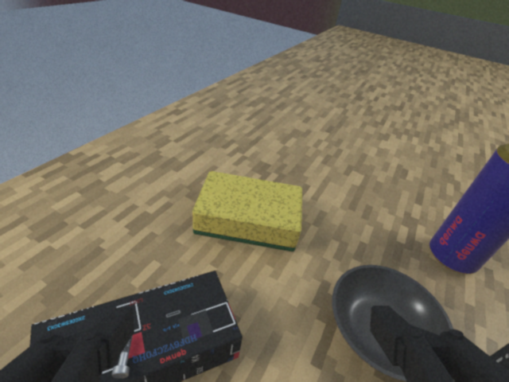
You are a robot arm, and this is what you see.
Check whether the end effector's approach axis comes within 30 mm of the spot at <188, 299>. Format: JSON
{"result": false}
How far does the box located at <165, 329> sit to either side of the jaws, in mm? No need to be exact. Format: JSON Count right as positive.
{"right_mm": -60}
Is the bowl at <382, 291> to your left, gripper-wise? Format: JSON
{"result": false}
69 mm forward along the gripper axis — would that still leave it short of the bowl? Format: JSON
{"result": true}
